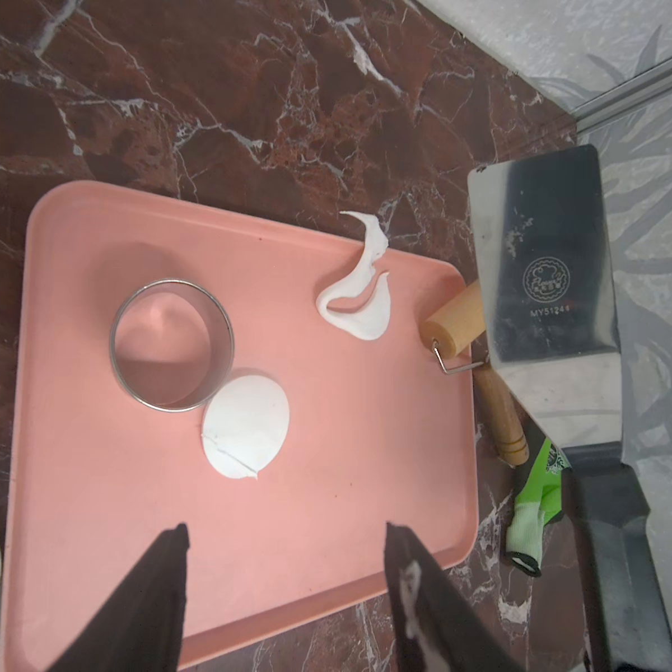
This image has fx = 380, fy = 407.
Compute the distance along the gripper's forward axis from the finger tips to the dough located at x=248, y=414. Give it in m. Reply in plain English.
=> 0.148 m in the pointing direction.
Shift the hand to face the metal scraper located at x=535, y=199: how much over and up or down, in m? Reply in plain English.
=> 0.122 m to the right and 0.060 m up, roughly.
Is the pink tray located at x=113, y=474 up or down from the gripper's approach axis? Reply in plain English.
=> To aim directly at the pink tray located at x=113, y=474, the end effector must shift, in its own frame, down.
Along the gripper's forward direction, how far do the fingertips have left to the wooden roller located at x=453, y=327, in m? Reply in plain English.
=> Approx. 0.238 m.
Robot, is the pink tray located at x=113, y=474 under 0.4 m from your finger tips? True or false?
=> True.
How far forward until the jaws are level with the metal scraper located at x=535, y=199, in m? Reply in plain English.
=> Something like 0.129 m.
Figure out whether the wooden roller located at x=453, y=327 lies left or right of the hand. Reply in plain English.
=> Right, as far as I can tell.
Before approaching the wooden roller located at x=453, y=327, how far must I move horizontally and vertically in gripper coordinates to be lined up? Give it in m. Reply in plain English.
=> To center the wooden roller located at x=453, y=327 on the tool axis, the gripper moves 0.150 m to the right and 0.058 m down.
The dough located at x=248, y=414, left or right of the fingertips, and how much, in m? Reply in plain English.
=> That's 0.025 m to the left.
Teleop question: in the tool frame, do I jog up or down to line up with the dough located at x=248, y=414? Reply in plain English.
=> In gripper coordinates, the vertical direction toward the dough located at x=248, y=414 is down.
